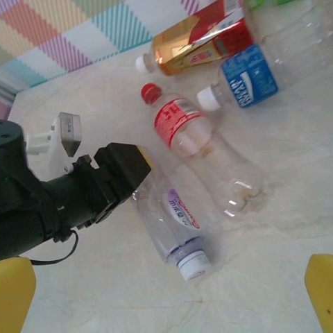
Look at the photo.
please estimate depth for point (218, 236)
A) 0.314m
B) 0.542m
A)
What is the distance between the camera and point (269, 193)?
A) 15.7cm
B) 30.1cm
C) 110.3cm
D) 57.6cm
B)
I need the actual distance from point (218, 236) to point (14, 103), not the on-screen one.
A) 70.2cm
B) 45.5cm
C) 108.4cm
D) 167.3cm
A)
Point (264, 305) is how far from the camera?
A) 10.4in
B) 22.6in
A)
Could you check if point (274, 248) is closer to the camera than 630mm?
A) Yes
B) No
A)
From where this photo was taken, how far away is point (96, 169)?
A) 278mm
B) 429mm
A)
